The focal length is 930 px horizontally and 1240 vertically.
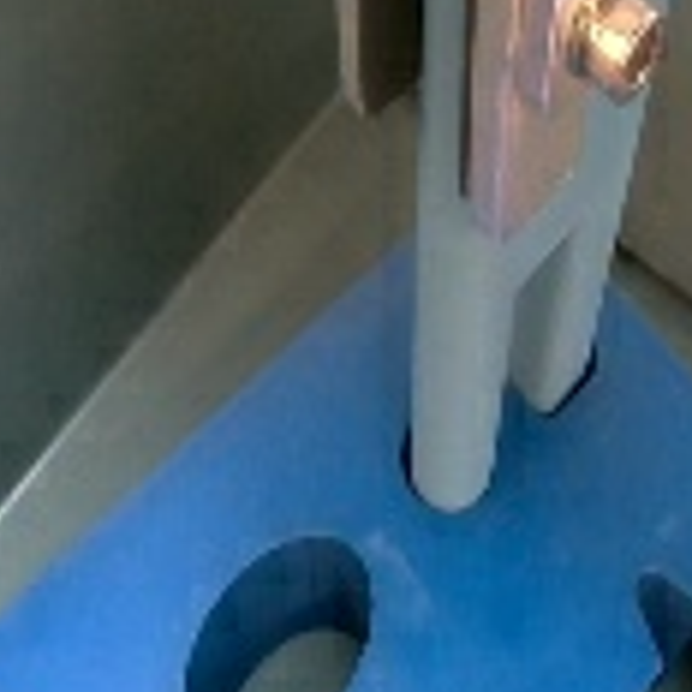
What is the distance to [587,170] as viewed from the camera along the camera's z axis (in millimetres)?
175

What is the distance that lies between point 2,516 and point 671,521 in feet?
0.600

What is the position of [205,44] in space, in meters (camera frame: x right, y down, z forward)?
(-0.042, -0.068, 0.282)

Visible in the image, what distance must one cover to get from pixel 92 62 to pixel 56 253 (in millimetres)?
41

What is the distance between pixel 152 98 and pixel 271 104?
0.049m

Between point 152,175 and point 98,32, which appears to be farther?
point 152,175

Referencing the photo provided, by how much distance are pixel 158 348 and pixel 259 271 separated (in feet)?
0.122

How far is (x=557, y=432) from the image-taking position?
223mm

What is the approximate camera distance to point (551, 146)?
14.0 cm

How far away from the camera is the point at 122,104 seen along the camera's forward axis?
26.6 centimetres

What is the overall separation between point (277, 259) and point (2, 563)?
10.6 cm

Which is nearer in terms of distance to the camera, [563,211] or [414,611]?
[563,211]

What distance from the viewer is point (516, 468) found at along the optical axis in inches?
8.65

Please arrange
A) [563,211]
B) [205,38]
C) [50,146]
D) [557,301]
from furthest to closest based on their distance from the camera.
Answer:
[205,38] > [50,146] > [557,301] > [563,211]

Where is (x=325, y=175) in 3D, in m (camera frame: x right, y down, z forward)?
(-0.007, -0.044, 0.318)

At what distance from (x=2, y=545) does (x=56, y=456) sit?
0.024 m

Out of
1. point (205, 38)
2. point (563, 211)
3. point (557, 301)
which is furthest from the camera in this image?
point (205, 38)

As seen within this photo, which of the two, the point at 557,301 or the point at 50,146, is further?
the point at 50,146

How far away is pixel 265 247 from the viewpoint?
1.008 ft

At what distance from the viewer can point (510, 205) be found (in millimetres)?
142

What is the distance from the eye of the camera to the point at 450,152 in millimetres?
154

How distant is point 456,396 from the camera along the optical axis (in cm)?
19.6

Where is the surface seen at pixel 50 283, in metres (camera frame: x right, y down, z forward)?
(-0.082, -0.013, 0.266)
